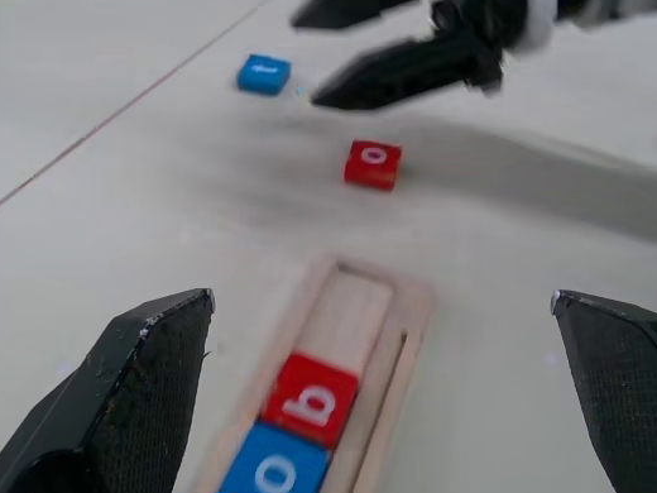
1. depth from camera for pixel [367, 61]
~23.0 centimetres
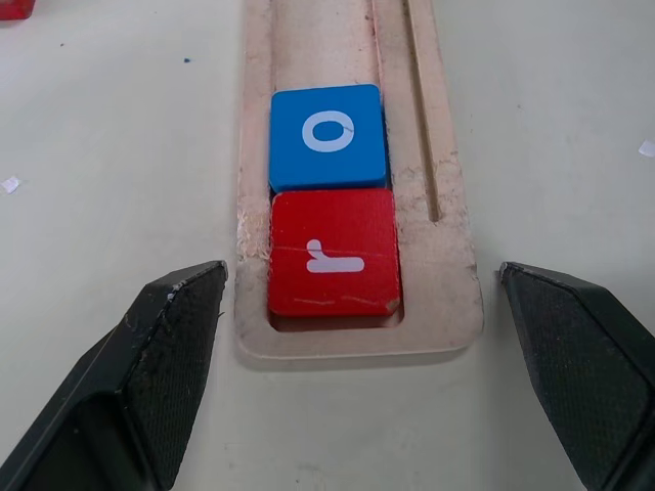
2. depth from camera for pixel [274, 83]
~12.3 centimetres
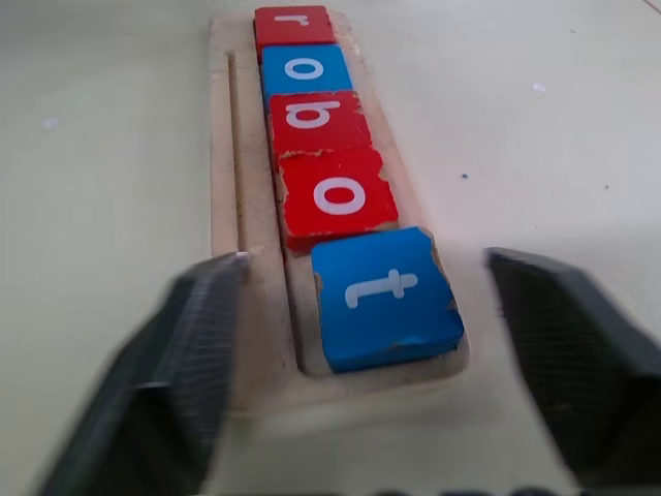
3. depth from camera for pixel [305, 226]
~10.5 centimetres
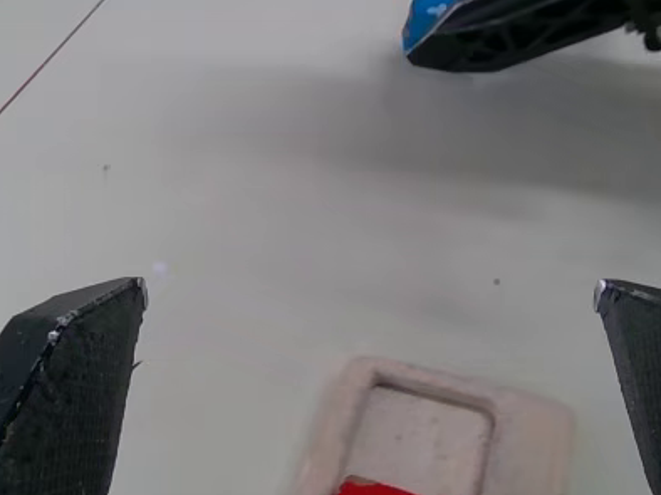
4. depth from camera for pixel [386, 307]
~19.3 centimetres
